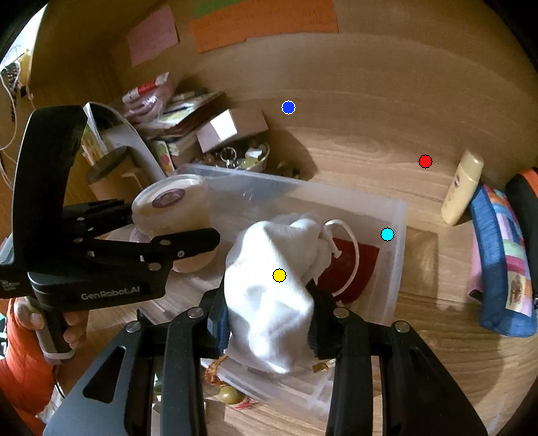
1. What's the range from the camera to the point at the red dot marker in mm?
205 millimetres
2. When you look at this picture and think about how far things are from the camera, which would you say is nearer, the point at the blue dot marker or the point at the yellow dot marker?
The point at the yellow dot marker
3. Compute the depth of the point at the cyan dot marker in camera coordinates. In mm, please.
168 millimetres
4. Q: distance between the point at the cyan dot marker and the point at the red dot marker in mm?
141 millimetres
